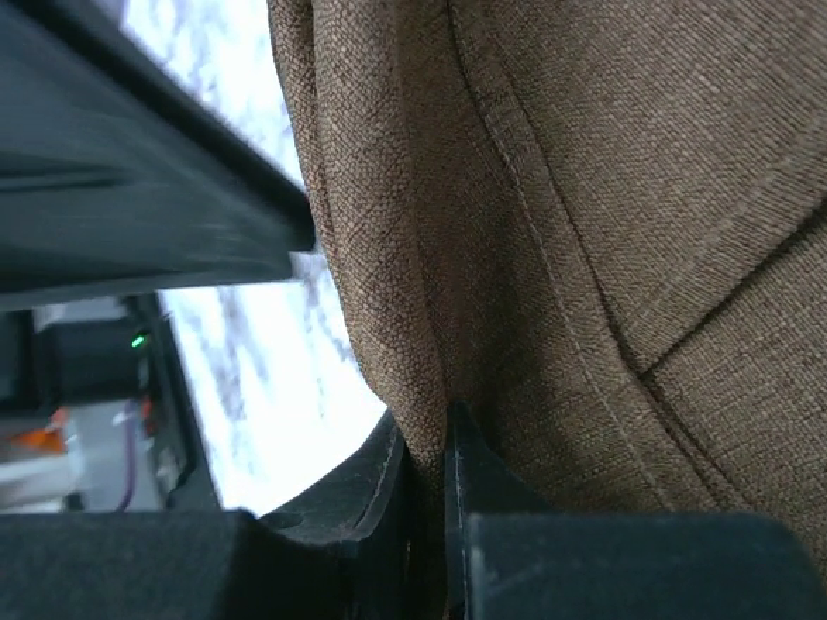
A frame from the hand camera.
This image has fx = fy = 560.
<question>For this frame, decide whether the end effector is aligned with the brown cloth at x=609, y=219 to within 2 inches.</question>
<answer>Nope</answer>
